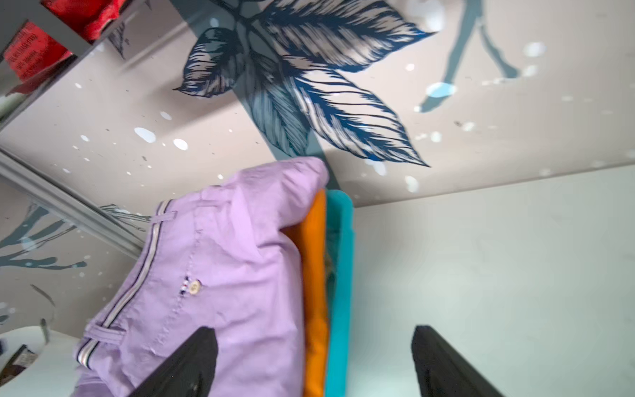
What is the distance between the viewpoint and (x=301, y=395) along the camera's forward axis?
0.604 ft

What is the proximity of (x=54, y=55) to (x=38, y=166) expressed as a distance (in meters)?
0.556

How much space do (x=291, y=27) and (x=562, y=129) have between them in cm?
34.0

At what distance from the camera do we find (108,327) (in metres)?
0.273

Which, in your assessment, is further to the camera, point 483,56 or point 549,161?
point 549,161

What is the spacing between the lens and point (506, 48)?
25.7 cm

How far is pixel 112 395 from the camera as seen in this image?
0.772ft

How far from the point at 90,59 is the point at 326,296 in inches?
17.13

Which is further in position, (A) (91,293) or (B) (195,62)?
(A) (91,293)

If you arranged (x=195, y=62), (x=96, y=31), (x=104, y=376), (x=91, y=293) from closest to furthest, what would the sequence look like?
(x=96, y=31)
(x=104, y=376)
(x=195, y=62)
(x=91, y=293)

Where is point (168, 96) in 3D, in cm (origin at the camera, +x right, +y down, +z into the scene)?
(-22.4, -14.3, 35.4)

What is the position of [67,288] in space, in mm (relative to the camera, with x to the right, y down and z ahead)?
(-577, 195, 533)

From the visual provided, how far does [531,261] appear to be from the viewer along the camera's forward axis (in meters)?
0.273

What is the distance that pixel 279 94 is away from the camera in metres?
0.335

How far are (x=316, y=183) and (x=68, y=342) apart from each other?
534 mm

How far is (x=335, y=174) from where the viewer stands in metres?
0.414

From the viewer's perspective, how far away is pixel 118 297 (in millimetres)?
303

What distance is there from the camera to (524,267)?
0.272m

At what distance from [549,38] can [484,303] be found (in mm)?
259

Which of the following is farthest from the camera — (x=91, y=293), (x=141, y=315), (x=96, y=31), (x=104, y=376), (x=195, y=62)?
(x=91, y=293)

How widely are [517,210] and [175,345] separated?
431 mm

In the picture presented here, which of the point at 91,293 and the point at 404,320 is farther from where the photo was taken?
the point at 91,293

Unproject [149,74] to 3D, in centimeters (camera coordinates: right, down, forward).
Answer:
(-23.8, -16.4, 33.4)
